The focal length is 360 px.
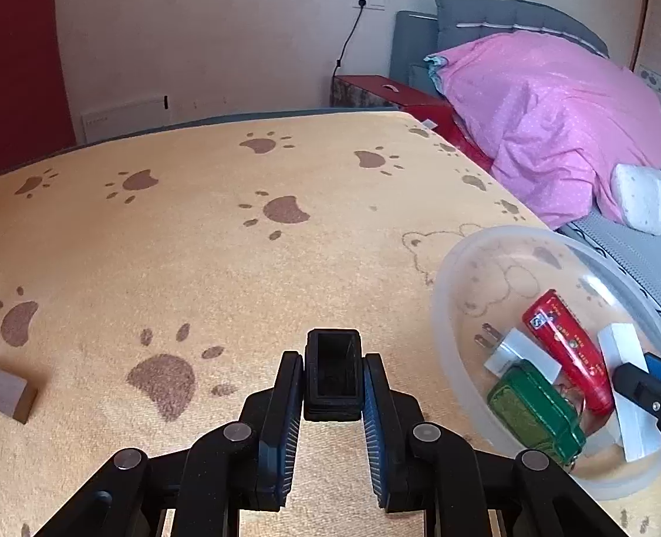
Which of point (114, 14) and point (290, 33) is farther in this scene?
point (290, 33)

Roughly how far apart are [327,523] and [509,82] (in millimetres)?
1399

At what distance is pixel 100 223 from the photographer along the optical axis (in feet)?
0.920

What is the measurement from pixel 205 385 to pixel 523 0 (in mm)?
2262

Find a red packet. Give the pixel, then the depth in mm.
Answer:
(569, 353), 182 mm

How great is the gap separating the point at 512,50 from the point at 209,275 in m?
1.635

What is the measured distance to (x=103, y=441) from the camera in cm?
15.4

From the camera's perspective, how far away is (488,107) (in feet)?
3.893

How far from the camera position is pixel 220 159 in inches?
14.59

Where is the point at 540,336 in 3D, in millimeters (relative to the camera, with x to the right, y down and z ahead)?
(129, 42, 193)

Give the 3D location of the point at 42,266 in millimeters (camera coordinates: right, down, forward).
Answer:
(-244, -2, 236)

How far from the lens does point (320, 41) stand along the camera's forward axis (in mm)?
1420

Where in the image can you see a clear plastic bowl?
[505,232]

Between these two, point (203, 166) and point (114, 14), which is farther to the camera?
point (114, 14)

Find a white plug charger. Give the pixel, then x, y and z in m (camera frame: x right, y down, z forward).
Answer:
(519, 355), at (0.110, 0.051, 0.186)

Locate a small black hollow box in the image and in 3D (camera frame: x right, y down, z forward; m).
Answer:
[333, 385], at (0.001, 0.037, 0.111)

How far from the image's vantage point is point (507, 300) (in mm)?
259

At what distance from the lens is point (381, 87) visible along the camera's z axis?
1.380 meters

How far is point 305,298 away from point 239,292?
4.5cm

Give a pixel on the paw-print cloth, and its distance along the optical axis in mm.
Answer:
(188, 253), 264 mm

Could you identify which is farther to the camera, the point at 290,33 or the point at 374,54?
the point at 374,54

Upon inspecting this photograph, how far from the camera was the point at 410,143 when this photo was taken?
17.73 inches

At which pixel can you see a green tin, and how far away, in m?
[534, 411], 0.152 m
